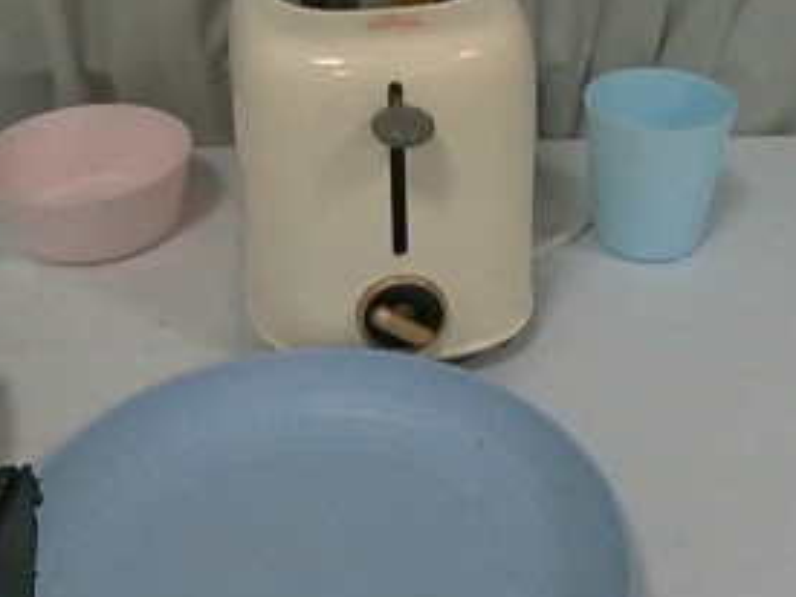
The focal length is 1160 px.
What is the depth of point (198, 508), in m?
0.448
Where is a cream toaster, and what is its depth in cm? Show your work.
Position in the image: (383, 114)
Edge pixels: (235, 131), (534, 131)
Apparent size = 534 − 235 = 299 px
Physical size ≈ 12.4 cm
Depth = focal length × physical size ÷ apparent size = 1160 × 12.4 ÷ 299 = 48.1 cm
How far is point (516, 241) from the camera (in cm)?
50.4
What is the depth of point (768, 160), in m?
0.691
